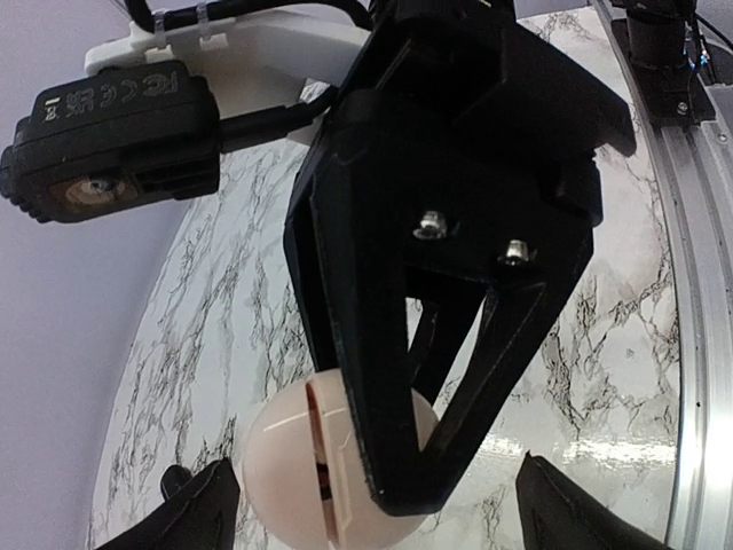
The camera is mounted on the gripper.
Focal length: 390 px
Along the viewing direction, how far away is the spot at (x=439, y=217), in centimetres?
7.1cm
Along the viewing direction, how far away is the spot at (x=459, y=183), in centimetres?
7.1cm
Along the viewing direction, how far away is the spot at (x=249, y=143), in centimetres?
8.7cm
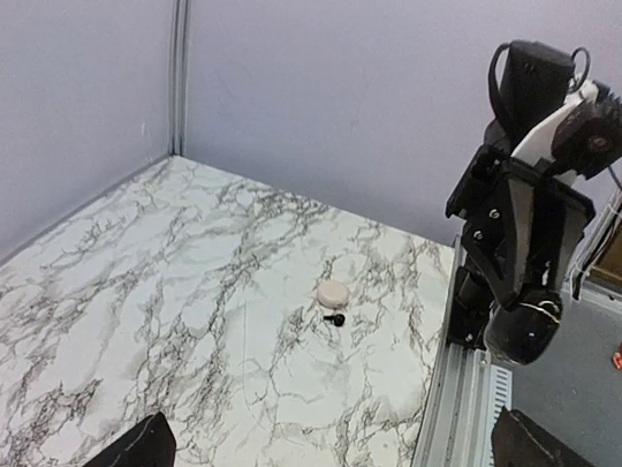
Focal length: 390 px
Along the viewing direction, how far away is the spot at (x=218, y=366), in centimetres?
47.1cm
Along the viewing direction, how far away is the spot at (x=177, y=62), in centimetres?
83.4cm
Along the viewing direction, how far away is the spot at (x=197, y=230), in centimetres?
69.6cm
